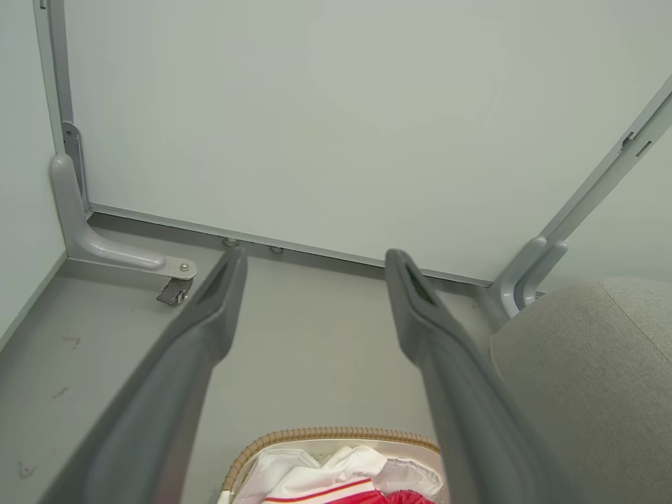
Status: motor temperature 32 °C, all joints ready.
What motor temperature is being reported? The reported motor temperature is 32 °C.
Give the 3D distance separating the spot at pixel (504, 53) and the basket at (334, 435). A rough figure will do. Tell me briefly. 0.60 m or so.
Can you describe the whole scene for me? Two grey gripper fingers reach over a plain grey floor towards white panels with grey metal edges and rounded grey feet. At the bottom is a container with a tan woven-looking rim, holding white and red fabric. A rounded grey object with a fabric-like surface sits on the right.
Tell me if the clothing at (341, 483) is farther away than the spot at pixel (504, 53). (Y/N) N.
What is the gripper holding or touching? Nothing, as far as can be seen.
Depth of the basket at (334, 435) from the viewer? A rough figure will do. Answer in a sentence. I'd estimate 0.40 m.
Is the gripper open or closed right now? It is open.
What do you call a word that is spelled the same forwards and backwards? It is called a palindrome.
